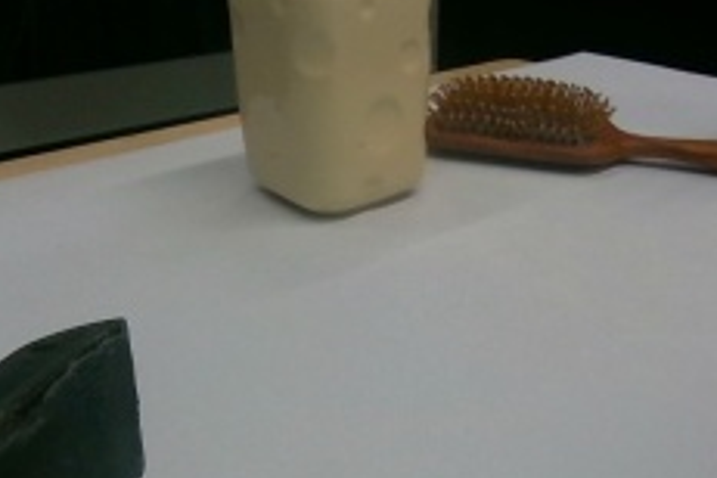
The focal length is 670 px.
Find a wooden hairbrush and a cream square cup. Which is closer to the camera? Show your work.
Wooden hairbrush: pixel (504, 116), depth: about 41.3 cm
Cream square cup: pixel (330, 23), depth: about 30.1 cm
Comparison: 30.1 < 41.3
Closer: cream square cup
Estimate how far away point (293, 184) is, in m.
0.352
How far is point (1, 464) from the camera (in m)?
0.062
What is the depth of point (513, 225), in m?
0.351
